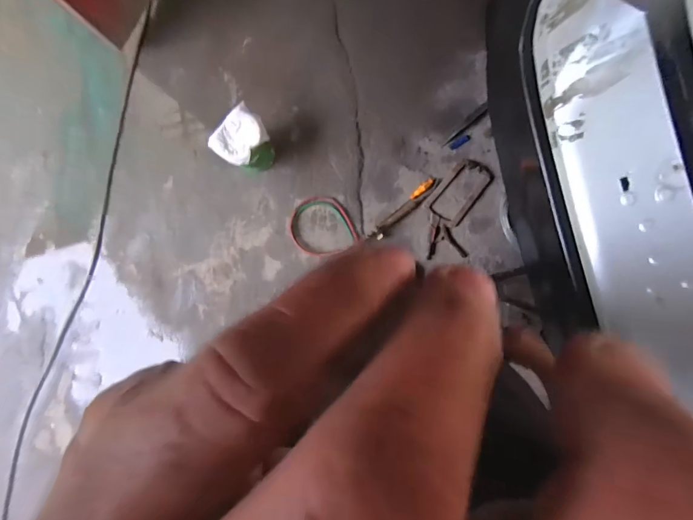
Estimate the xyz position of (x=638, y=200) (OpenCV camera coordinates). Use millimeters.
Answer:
(471, -96, 560)

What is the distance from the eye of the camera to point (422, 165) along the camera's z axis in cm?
131.2

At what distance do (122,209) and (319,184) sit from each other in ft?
2.693

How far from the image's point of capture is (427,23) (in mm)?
1408

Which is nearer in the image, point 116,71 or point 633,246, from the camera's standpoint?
point 633,246

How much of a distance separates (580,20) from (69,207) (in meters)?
1.716

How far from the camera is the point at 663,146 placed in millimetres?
519

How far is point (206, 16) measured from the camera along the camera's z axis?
1.405 m

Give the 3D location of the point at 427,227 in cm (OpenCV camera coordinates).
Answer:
(30.3, -12.1, 130.2)

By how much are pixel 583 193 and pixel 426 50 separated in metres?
1.061

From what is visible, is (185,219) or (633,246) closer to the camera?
(633,246)

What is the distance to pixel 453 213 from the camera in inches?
51.46

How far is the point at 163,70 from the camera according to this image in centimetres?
143.7

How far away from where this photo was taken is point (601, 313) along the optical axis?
26.32 inches

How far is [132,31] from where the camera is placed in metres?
1.378

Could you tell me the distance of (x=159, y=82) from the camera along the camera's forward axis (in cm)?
144.1

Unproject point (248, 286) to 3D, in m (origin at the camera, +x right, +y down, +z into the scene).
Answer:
(-0.395, 0.108, 1.393)

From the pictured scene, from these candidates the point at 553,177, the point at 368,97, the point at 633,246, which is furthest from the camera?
the point at 368,97

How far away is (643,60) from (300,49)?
1.238 m

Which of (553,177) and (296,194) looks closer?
(553,177)

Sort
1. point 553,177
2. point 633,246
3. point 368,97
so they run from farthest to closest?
1. point 368,97
2. point 553,177
3. point 633,246

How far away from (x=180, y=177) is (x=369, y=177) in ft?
2.513

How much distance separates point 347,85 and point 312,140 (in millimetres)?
250
